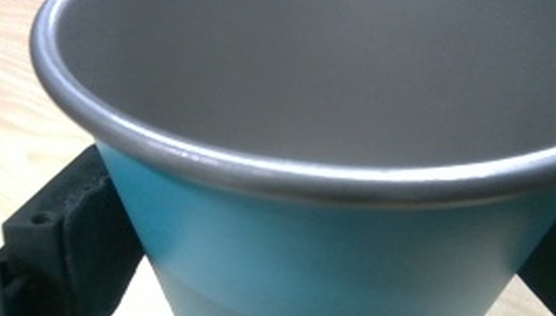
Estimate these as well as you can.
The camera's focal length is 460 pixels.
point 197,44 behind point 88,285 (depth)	20 millimeters
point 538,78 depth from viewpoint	77 millimeters
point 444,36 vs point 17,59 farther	Point 17,59
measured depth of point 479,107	89 millimeters
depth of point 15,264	66 millimeters
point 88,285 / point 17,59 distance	338 millimeters
